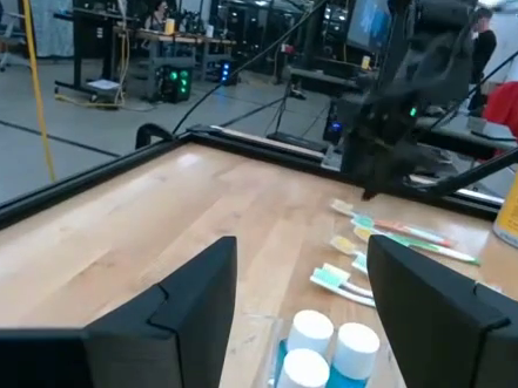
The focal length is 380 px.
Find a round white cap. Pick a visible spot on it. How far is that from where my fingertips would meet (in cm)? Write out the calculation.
Where the fingertips would meet: pixel (300, 248), depth ≈ 11.0 cm
Round white cap: pixel (357, 348), depth ≈ 20.1 cm
Forward = object depth - fingertip depth = 20.1 - 11.0 = 9.1 cm
Right of the fingertips ≈ 3.9 cm
Down from the fingertips ≈ 7.0 cm
Straight-line distance = √(forward² + right² + down²) = √(9.1² + 3.9² + 7.0²) = 12.1 cm
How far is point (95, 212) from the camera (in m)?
0.47
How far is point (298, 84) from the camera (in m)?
1.44
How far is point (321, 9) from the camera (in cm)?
136.4
